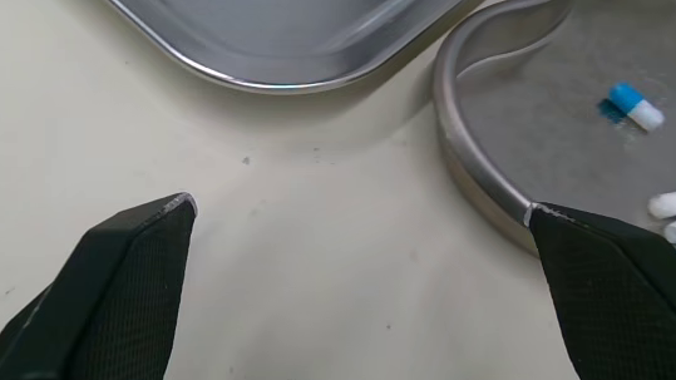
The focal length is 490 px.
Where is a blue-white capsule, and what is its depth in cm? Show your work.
Position in the image: (625, 97)
Opposite edges: (614, 88), (659, 126)
Apparent size = √((659 - 614)² + (126 - 88)²) = 59 px
True size ≈ 2.1 cm
Depth = focal length × true size / apparent size = 490 × 2.1 / 59 = 17.4 cm
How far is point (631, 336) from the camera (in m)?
0.07
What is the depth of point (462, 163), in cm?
14.2
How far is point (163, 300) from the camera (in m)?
0.08
